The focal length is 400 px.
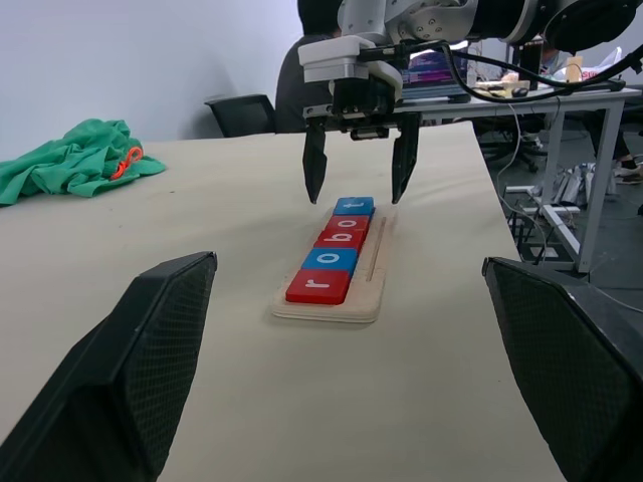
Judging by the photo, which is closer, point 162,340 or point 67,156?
point 162,340

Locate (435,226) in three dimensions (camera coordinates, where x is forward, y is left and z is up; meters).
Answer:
(0.314, -0.089, 0.014)

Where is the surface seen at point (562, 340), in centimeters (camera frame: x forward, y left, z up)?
(6.8, -4.2, -1.7)

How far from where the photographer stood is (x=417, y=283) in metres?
0.242

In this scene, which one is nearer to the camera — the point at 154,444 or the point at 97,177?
the point at 154,444

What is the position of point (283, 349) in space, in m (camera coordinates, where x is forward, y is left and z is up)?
(0.196, 0.020, -0.053)

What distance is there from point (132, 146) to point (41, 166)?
122mm

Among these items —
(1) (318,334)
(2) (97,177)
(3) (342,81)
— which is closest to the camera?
(1) (318,334)

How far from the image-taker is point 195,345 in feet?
0.278

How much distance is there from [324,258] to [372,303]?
0.184 feet

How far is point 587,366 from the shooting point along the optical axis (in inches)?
2.46

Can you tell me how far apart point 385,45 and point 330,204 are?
141 mm

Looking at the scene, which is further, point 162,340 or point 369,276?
point 369,276

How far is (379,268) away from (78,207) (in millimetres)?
398

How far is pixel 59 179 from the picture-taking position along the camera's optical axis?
1.601 feet

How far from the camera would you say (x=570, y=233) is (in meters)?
1.543

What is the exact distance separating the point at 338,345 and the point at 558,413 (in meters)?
0.133

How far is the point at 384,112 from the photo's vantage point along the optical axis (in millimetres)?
316

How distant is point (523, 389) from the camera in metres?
0.081

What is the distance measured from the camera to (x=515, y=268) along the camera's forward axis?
0.087 metres

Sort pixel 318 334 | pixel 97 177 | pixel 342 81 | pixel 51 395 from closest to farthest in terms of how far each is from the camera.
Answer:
pixel 51 395
pixel 318 334
pixel 342 81
pixel 97 177

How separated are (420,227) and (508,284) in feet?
0.749

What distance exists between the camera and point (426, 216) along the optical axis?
0.331m
